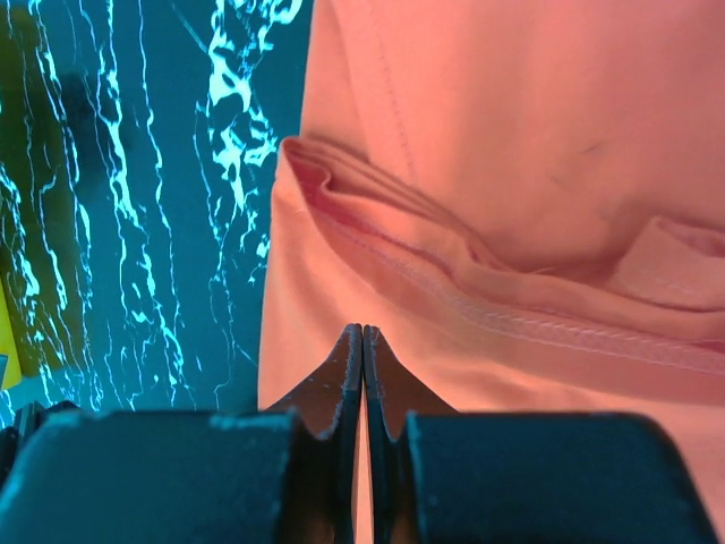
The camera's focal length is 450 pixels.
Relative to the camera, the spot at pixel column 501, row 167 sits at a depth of 14.4 centimeters.
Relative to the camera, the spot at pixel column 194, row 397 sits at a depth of 30.4 centimeters.
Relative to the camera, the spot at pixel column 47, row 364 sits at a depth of 42.5 centimeters.
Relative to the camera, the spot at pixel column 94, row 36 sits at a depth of 25.0 centimeters.
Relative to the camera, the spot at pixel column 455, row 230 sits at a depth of 15.4 centimeters.
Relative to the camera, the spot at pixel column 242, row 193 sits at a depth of 22.4 centimeters.
